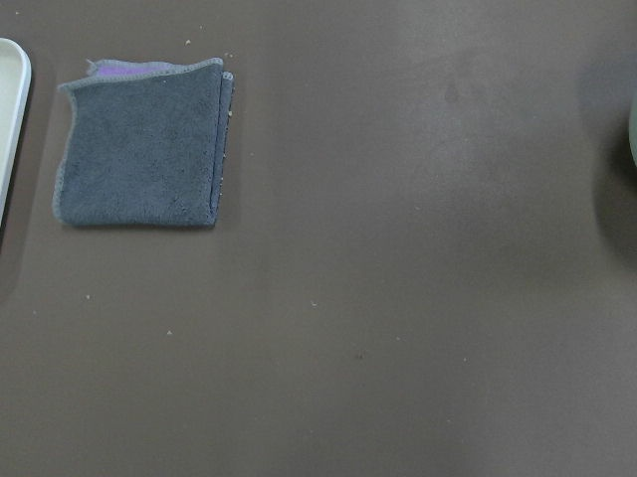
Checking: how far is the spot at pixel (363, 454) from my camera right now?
The camera is 27.8 centimeters from the spot at pixel (363, 454).

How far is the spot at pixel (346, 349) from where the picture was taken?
Maybe 29.3 centimeters.

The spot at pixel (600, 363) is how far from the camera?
That's 26.5 centimeters.

